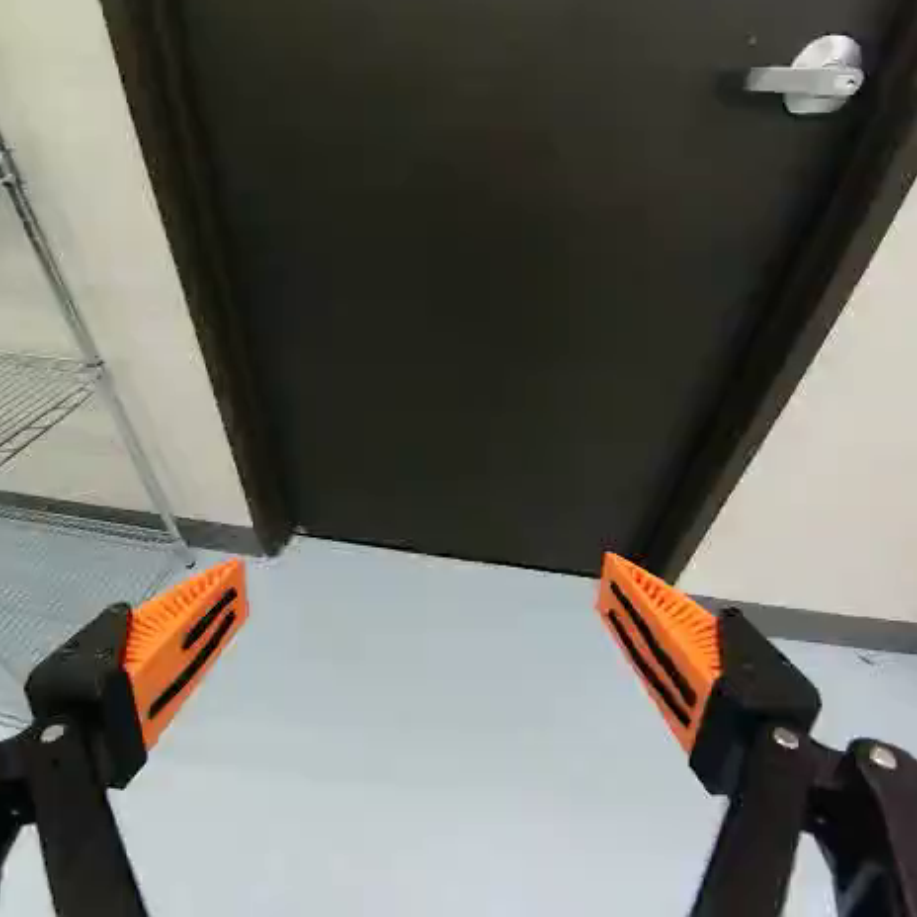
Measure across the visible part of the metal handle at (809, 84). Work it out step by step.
Actual size ≈ 6.9 cm
Edge pixels: (797, 57), (821, 111)
Size in the image = √((821 - 797)² + (111 - 57)²) = 59 px
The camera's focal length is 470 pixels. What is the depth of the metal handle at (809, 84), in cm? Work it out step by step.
Distance from the camera = focal length × actual size / size in the image = 470 × 6.9 / 59 = 55.0 cm
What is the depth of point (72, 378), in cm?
85.7
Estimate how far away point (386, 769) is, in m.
0.87
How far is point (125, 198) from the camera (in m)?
0.66
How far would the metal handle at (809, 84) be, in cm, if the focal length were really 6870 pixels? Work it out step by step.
Distance from the camera = focal length × actual size / size in the image = 6870 × 6.9 / 59 = 803.4 cm
